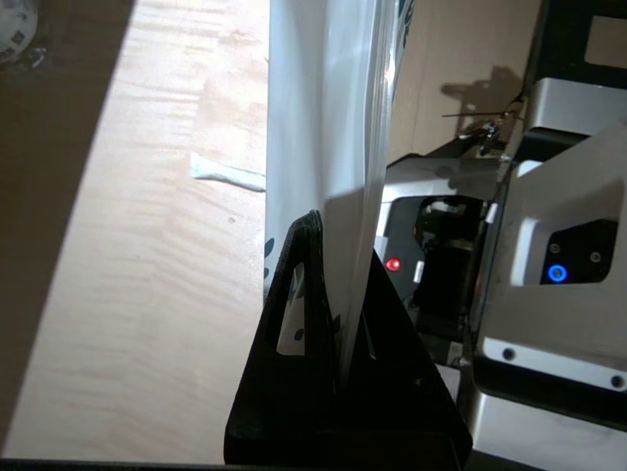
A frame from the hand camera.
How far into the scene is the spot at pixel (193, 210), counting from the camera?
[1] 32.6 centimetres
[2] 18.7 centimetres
1
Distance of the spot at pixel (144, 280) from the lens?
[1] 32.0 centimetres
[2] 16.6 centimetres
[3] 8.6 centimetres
1
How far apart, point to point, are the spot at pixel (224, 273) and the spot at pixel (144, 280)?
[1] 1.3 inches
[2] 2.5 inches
2
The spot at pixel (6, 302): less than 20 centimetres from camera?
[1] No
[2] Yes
1
